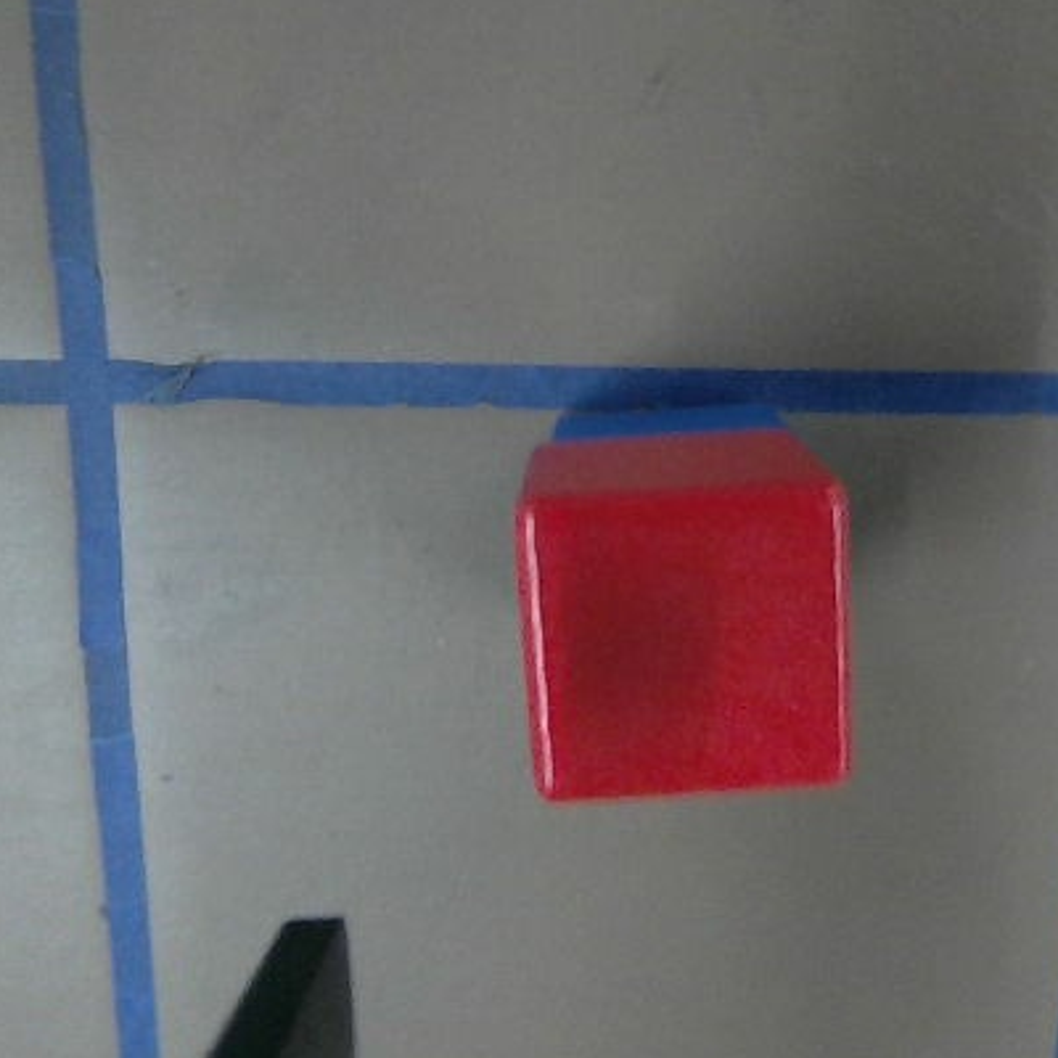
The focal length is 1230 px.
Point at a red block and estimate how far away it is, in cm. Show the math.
Location: (681, 554)
Opposite edges: (521, 622), (848, 603)
Size in pixels = √((848 − 521)² + (622 − 603)²) = 328 px
Actual size ≈ 5.0 cm
Distance from the camera = focal length × actual size / size in pixels = 1230 × 5.0 / 328 = 18.8 cm
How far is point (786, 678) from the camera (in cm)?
19.1
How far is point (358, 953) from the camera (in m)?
0.301
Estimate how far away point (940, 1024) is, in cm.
31.0
